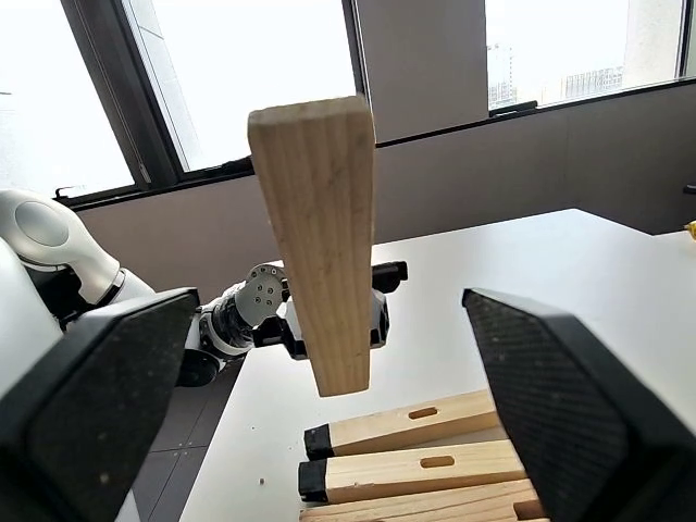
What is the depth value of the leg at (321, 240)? 10.4 cm
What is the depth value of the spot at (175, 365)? 8.7 cm
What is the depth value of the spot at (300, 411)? 41.7 cm
